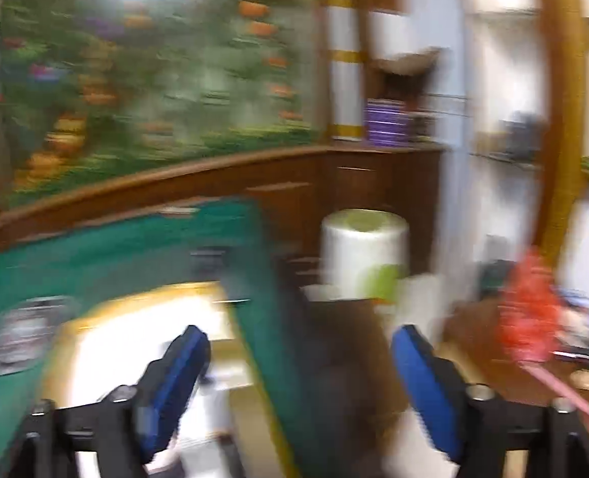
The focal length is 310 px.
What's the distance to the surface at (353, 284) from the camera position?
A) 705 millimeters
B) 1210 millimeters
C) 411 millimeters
B
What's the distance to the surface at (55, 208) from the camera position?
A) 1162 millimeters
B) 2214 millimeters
A
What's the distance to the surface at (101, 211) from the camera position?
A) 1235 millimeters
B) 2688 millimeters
A
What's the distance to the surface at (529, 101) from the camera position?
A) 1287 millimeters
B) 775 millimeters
B
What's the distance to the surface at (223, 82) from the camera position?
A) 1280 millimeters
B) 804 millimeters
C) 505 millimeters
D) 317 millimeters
A
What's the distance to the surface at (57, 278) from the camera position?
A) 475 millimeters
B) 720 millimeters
A
